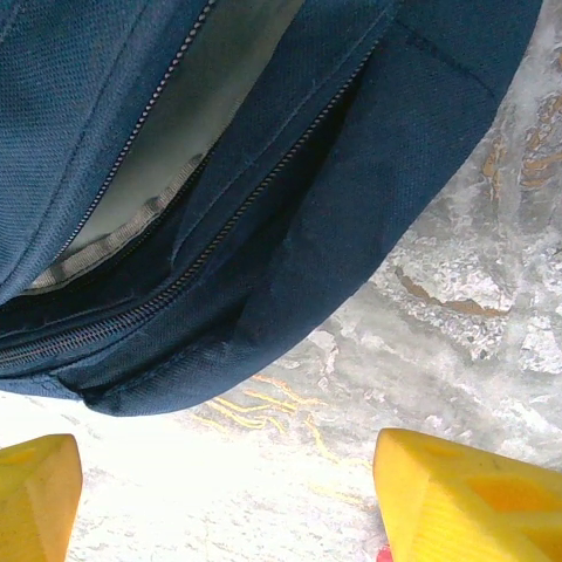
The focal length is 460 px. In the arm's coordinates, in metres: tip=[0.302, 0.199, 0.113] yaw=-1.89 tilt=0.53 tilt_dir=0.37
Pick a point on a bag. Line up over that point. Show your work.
Bag: pixel (81, 141)
Spot straight below the gripper: (311, 359)
Gap right in the image: about -0.037 m
Gap up in the image: about 0.069 m
Image right, in the arm's axes = (cos(yaw), sin(yaw)) = (cos(-1.89), sin(-1.89)) = (-0.314, -0.949)
Image up, in the arm's axes = (-sin(yaw), cos(yaw)) = (0.949, -0.314)
Move = gap right * image right + gap up * image up = -0.037 * (-0.314, -0.949) + 0.069 * (0.949, -0.314) = (0.077, 0.013) m
Target = tip + move = (0.302, 0.199) + (0.077, 0.013) = (0.379, 0.212) m
Length of the move = sqrt(0.077^2 + 0.013^2) = 0.078 m
Already lined up (within 0.02 m)? 0.078 >= 0.02, so no
